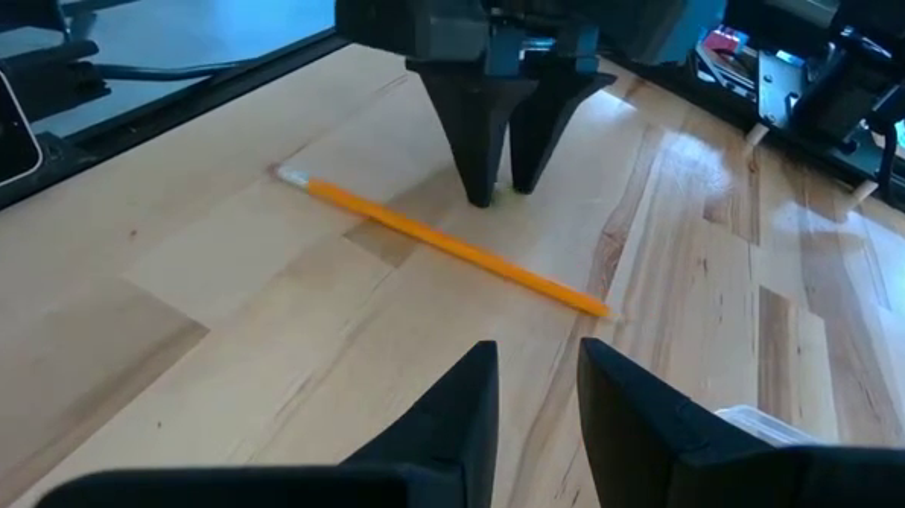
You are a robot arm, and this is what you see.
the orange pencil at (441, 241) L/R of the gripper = Left.
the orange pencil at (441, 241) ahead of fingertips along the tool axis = 14 cm.
